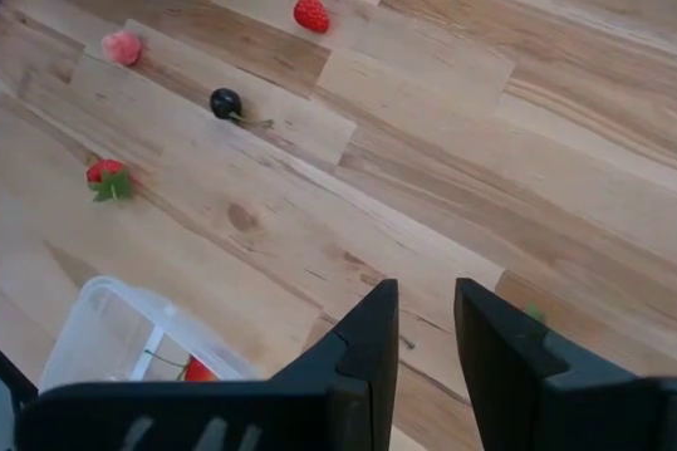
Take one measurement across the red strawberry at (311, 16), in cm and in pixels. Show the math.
Actual size ≈ 2.7 cm
Edges: (294, 16), (328, 16)
Apparent size = 328 - 294 = 34 px
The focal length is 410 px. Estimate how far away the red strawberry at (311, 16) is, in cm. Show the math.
Distance = focal length × actual size / apparent size = 410 × 2.7 / 34 = 32.6 cm
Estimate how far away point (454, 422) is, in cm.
27.2
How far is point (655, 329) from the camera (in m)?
0.241
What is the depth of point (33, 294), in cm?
41.0
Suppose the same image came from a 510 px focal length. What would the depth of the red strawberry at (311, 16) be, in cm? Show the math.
Distance = focal length × actual size / apparent size = 510 × 2.7 / 34 = 40.5 cm
